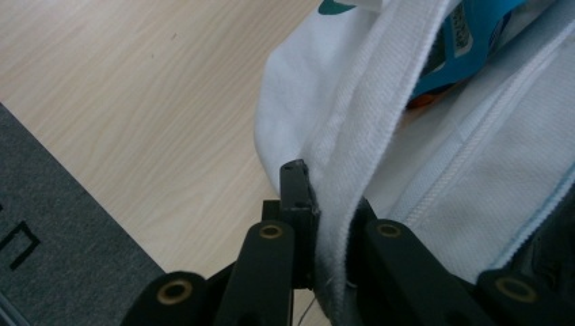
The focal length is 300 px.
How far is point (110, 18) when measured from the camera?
34.6cm

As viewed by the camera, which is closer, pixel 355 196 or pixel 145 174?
pixel 355 196

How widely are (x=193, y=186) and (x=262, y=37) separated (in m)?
0.184

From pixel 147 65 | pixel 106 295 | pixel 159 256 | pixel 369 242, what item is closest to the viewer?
pixel 369 242

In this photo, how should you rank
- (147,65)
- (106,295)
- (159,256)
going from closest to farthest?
(159,256), (147,65), (106,295)

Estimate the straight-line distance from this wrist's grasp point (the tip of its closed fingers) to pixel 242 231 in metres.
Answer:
0.208

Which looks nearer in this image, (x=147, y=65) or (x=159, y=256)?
(x=159, y=256)

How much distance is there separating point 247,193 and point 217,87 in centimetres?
12.3

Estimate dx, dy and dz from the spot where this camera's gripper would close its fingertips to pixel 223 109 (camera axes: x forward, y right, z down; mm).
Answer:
(210, -81, -67)

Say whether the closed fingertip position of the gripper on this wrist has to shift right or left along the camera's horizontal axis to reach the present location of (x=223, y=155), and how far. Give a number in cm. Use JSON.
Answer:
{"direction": "left", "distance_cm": 7.9}

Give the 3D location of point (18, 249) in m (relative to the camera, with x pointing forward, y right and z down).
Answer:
(1.092, -1.006, 0.321)

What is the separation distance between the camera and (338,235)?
0.083m

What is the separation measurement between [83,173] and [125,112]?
80 millimetres

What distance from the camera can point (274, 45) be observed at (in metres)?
0.333

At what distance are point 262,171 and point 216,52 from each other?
0.147 metres

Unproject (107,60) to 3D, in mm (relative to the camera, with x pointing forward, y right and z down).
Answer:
(338, -208, -119)

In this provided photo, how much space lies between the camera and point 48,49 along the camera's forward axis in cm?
34.4

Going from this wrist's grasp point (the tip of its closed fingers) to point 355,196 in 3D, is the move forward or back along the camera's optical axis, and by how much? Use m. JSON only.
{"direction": "back", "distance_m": 0.031}

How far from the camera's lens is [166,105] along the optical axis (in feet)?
1.072

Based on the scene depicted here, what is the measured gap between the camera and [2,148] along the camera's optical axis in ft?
3.758

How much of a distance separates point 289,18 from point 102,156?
0.855ft

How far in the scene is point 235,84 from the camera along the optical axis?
12.87 inches

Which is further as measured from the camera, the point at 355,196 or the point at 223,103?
the point at 223,103

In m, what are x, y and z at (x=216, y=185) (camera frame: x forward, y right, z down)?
(0.311, -0.075, 0.023)

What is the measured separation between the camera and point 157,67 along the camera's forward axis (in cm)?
33.4

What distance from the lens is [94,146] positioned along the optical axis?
1.061ft

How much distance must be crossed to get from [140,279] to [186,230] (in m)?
0.940
